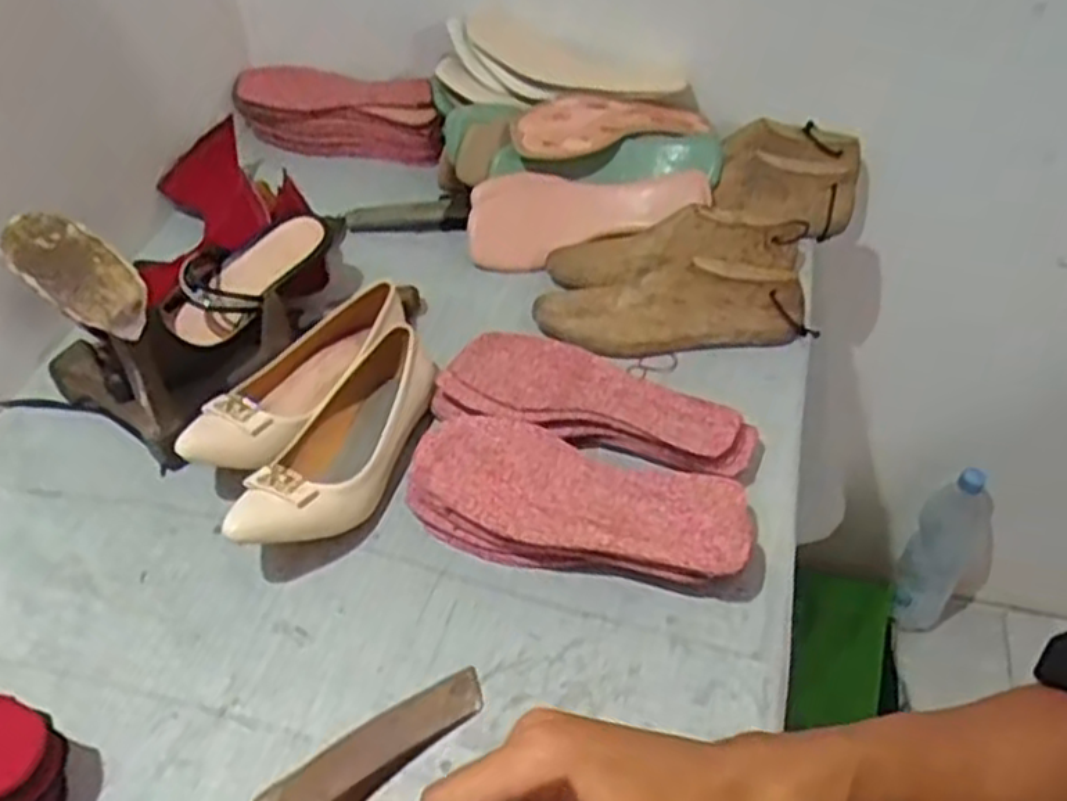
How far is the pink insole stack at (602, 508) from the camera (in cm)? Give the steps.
Endpoints: (410, 464), (751, 558)
Physical span ≈ 27.0 cm
Span in the image = sqrt((751 - 410)^2 + (558 - 464)^2) = 354 px
Focal length ≈ 950 px
Distance from the camera = focal length * physical span / span in the image = 950 * 27.0 / 354 = 72.5 cm
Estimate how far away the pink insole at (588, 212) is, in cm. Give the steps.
Endpoints: (470, 207), (710, 204)
Physical span ≈ 24.2 cm
Span in the image = sqrt((710 - 470)^2 + (207 - 204)^2) = 240 px
Distance from the camera = focal length * physical span / span in the image = 950 * 24.2 / 240 = 95.8 cm
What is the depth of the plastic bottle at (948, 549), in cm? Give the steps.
Endpoints: (980, 469), (906, 630)
Physical span ≈ 26.3 cm
Span in the image = sqrt((980 - 906)^2 + (630 - 469)^2) = 177 px
Distance from the camera = focal length * physical span / span in the image = 950 * 26.3 / 177 = 141.2 cm
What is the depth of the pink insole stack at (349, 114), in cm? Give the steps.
Endpoints: (233, 104), (442, 123)
Physical span ≈ 24.7 cm
Span in the image = sqrt((442 - 233)^2 + (123 - 104)^2) = 210 px
Distance from the camera = focal length * physical span / span in the image = 950 * 24.7 / 210 = 111.7 cm
